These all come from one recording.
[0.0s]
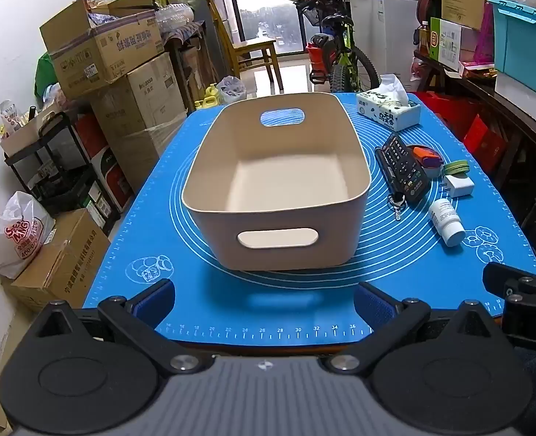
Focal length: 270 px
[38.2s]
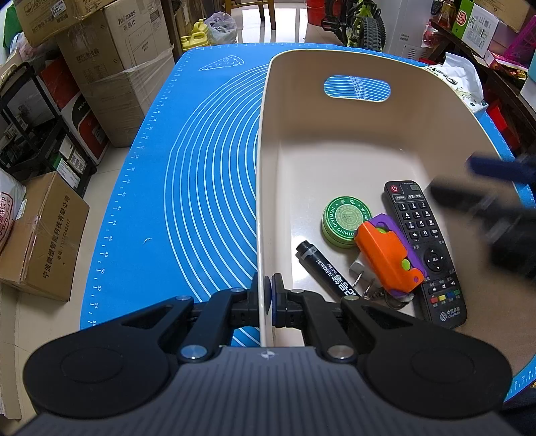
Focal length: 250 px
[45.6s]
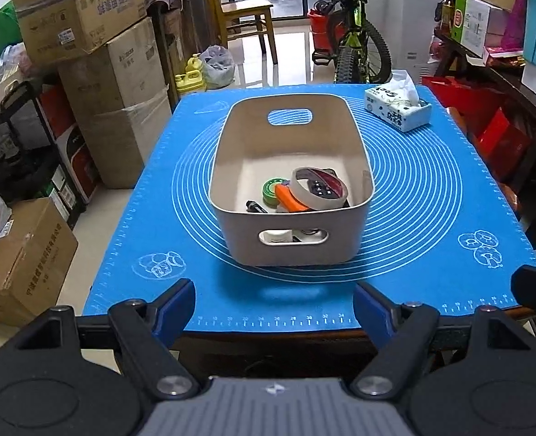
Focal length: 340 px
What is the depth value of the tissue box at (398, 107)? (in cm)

The tissue box at (398, 107) has a depth from the camera of 65 centimetres.

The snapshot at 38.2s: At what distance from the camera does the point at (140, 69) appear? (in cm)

Seen from the camera, the point at (140, 69) lies at a depth of 67 centimetres.

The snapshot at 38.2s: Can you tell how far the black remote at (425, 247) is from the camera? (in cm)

The distance from the camera to the black remote at (425, 247) is 20 centimetres.

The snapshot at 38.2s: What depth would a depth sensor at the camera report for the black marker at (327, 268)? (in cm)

The depth of the black marker at (327, 268) is 21 centimetres.

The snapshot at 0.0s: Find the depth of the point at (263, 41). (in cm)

Judging by eye, the point at (263, 41) is 177 centimetres from the camera.

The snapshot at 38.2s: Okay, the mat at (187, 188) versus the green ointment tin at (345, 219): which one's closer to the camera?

Between the mat at (187, 188) and the green ointment tin at (345, 219), the lens is nearest to the green ointment tin.

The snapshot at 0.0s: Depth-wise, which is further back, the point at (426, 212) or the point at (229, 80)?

Comparing the point at (426, 212) with the point at (229, 80), the object at greater depth is the point at (229, 80).

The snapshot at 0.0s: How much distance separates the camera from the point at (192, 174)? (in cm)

From where the picture was taken, the point at (192, 174) is about 31 centimetres away.

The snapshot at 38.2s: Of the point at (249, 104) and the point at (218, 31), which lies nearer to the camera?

Out of the point at (249, 104) and the point at (218, 31), closest to the camera is the point at (249, 104).

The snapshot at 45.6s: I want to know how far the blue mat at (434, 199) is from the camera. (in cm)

The blue mat at (434, 199) appears at a camera distance of 52 centimetres.

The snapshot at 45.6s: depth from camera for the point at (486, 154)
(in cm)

The point at (486, 154) is at a depth of 98 centimetres.

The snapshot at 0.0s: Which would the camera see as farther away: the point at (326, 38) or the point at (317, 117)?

Of the point at (326, 38) and the point at (317, 117), the one farther from the camera is the point at (326, 38).

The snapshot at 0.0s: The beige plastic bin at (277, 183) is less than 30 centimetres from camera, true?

nope

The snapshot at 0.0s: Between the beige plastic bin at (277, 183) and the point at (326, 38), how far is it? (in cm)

A straight line from the point at (326, 38) to the beige plastic bin at (277, 183) would be 200 centimetres long.

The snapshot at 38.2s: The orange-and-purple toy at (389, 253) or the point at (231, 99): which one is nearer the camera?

Of the orange-and-purple toy at (389, 253) and the point at (231, 99), the one in front from the camera's view is the orange-and-purple toy at (389, 253).

